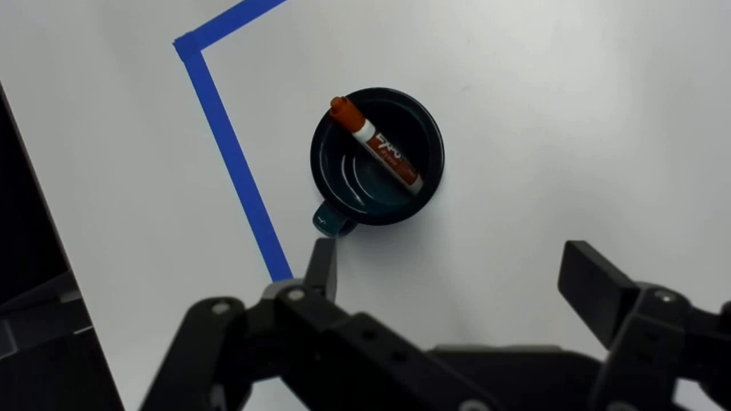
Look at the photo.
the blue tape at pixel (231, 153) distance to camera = 45 cm
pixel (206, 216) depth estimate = 46 cm
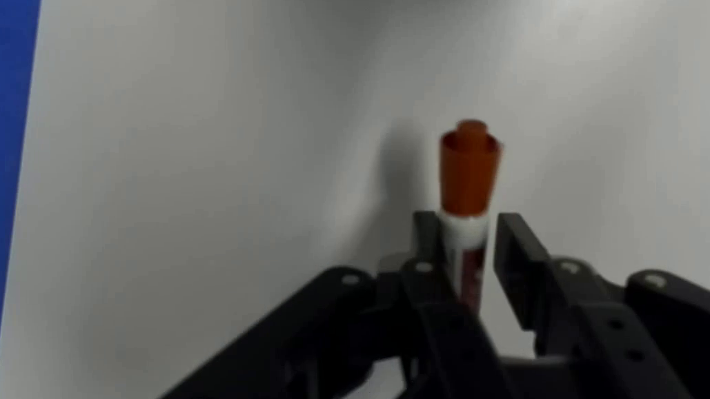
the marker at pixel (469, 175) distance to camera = 14 cm
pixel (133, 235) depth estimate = 19 cm
